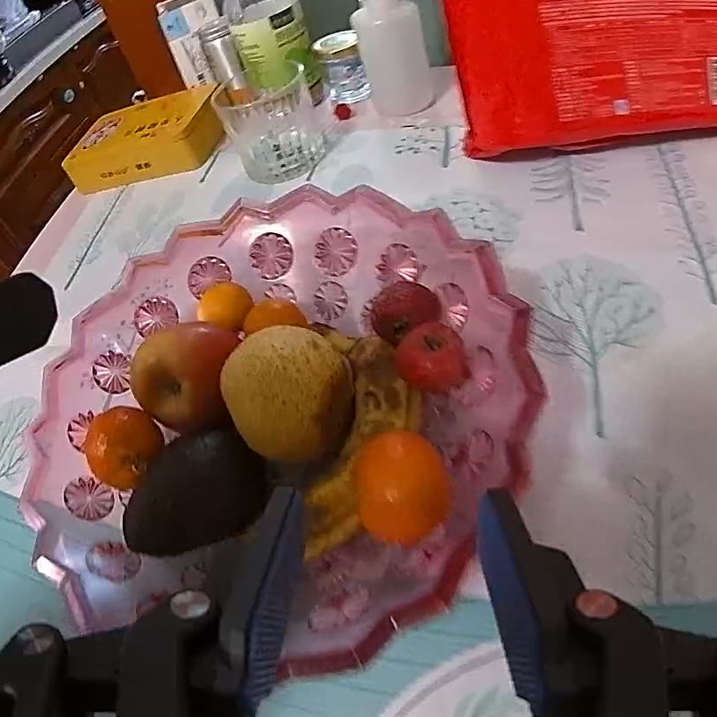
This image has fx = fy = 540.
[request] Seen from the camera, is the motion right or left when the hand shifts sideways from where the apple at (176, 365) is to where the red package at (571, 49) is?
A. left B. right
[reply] B
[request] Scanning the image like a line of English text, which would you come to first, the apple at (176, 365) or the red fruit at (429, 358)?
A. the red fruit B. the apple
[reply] B
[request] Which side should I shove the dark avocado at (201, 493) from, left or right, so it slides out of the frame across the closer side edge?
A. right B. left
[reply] A
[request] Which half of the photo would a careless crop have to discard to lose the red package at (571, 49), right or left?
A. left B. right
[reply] B
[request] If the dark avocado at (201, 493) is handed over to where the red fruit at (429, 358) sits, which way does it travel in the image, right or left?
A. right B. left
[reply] A
